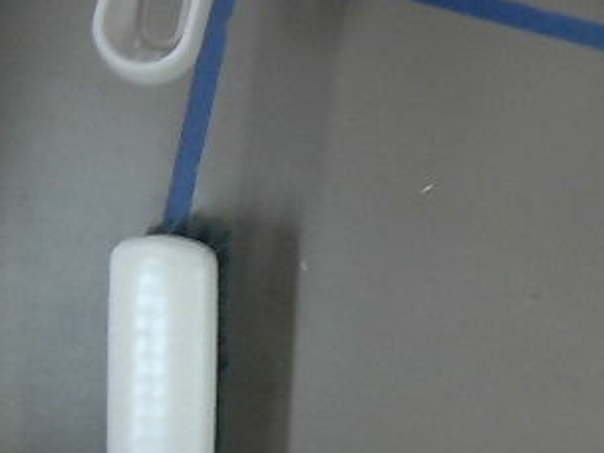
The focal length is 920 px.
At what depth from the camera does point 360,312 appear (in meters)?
0.384

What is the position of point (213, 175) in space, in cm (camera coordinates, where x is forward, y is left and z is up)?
(38.6, 3.5, 2.0)

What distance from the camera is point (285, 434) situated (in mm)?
392

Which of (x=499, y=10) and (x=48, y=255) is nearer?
(x=499, y=10)

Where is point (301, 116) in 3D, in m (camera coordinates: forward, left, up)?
(0.379, 0.000, 0.044)

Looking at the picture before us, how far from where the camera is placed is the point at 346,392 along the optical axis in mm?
387

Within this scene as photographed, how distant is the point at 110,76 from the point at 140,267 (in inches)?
3.57

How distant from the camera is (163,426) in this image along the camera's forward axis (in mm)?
341

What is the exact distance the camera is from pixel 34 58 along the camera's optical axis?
39.0 centimetres

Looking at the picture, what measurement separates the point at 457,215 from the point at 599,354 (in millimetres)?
84

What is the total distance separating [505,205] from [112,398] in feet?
0.560

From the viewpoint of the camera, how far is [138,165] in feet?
1.276

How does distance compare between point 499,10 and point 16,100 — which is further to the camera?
point 16,100

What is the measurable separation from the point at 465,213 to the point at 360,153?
0.049 m

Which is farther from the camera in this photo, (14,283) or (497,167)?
(14,283)

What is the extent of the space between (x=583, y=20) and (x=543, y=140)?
0.050m

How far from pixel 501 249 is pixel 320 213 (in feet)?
0.250

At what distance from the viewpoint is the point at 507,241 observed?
374 mm

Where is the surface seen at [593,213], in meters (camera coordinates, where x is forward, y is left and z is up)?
(0.369, -0.120, 0.006)

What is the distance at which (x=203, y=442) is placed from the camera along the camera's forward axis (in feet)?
1.127

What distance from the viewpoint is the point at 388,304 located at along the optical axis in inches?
15.04
